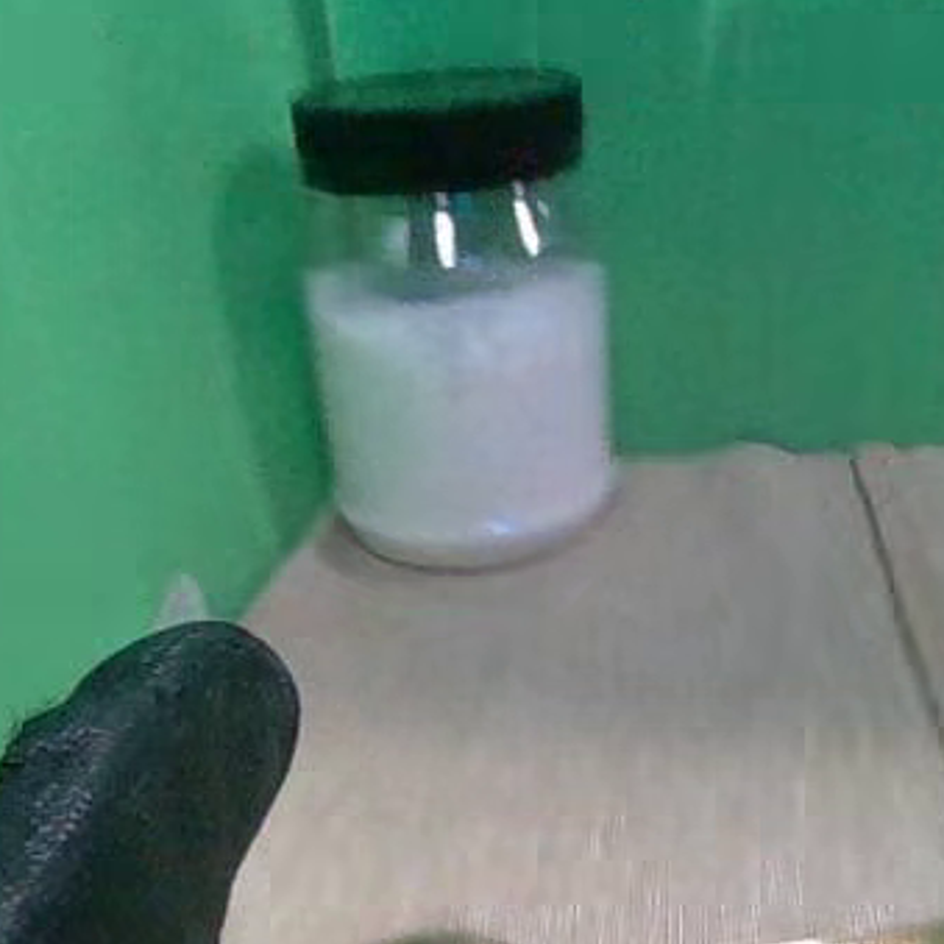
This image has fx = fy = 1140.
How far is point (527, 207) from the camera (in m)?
0.348
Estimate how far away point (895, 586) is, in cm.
37.6
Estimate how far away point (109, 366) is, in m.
0.306
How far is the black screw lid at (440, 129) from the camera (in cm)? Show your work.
Real size ≈ 8.9 cm
Edges: (295, 142), (583, 118)
Size in the image = √((583 − 295)² + (142 − 118)²) = 289 px
Distance from the camera = focal length × real size / size in the image = 1140 × 8.9 / 289 = 35.1 cm
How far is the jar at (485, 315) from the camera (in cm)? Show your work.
Real size ≈ 9.8 cm
Edges: (311, 332), (605, 304)
Size in the image = √((605 − 311)² + (332 − 304)²) = 295 px
Distance from the camera = focal length × real size / size in the image = 1140 × 9.8 / 295 = 37.9 cm
